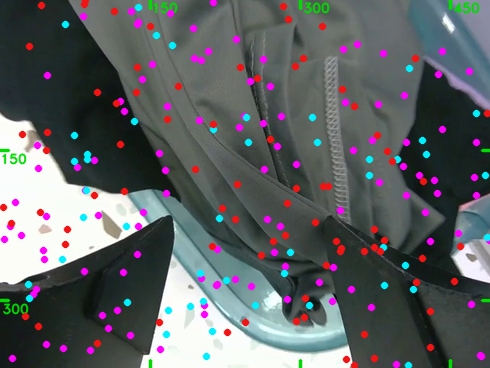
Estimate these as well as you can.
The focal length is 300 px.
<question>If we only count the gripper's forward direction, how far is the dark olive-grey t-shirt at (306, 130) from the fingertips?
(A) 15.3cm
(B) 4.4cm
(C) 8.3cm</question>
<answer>B</answer>
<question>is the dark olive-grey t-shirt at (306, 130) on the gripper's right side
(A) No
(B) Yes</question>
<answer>B</answer>
